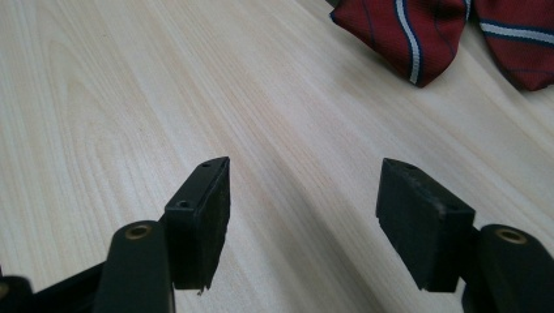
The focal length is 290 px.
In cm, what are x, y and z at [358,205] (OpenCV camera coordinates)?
(3.8, 2.3, 13.2)

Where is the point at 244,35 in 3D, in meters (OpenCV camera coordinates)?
(-0.019, -0.074, 0.173)

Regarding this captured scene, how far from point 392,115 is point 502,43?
2.49 inches

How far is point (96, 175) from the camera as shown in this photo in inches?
6.12

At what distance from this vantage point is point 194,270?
68 mm

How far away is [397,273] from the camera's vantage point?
0.120 metres

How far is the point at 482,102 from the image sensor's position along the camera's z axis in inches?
5.50

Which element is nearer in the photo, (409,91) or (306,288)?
(306,288)

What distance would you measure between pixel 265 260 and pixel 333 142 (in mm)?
65

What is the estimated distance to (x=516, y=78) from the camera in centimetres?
13.6

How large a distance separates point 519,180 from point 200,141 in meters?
0.153

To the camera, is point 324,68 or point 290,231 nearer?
point 290,231

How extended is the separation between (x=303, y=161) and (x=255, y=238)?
0.044 metres

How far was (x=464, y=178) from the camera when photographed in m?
0.129

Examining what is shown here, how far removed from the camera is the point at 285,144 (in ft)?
0.481

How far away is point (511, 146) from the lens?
0.430 ft

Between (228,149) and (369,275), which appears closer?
(369,275)
